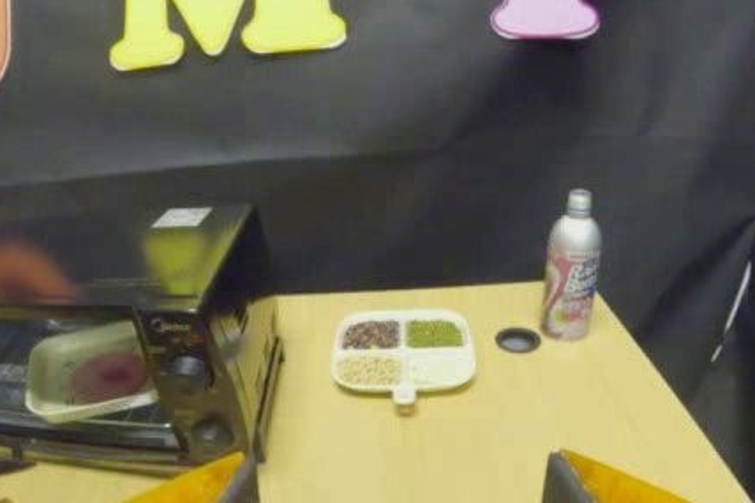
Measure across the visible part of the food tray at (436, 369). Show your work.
Physical span ≈ 15.8 cm
Edges: (331, 353), (472, 348)
Span in the image = √((472 - 331)² + (353 - 348)²) = 141 px
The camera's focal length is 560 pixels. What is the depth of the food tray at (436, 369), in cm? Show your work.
Distance from the camera = focal length × physical span / span in the image = 560 × 15.8 / 141 = 62.8 cm
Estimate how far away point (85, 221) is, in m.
0.567
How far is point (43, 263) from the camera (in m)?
0.459
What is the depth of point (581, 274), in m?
0.601
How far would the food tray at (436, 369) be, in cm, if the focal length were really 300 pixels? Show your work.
Distance from the camera = focal length × physical span / span in the image = 300 × 15.8 / 141 = 33.6 cm
